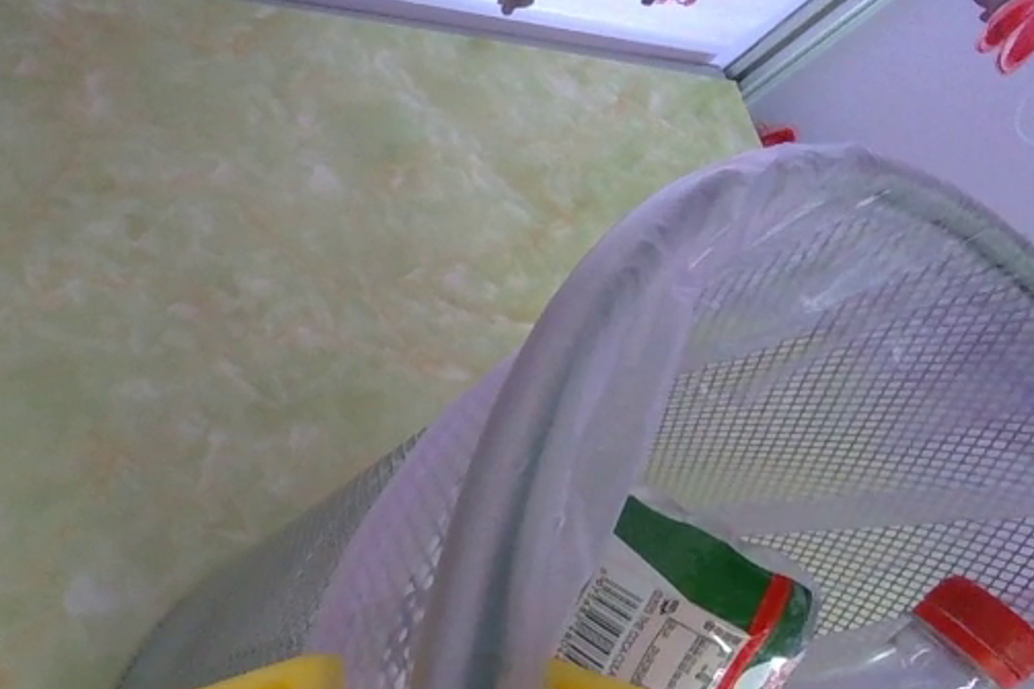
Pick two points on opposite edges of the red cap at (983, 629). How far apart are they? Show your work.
True size ≈ 1.7 cm
Edges: (965, 652), (1005, 605)
Size in pixels = √((1005 - 965)² + (652 - 605)²) = 62 px
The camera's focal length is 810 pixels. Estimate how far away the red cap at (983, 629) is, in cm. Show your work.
Depth = focal length × true size / size in pixels = 810 × 1.7 / 62 = 22.2 cm
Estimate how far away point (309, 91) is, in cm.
46.4
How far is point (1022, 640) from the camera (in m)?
0.214
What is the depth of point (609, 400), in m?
0.106
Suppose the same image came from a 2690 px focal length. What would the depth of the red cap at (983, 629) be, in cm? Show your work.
Depth = focal length × true size / size in pixels = 2690 × 1.7 / 62 = 73.8 cm
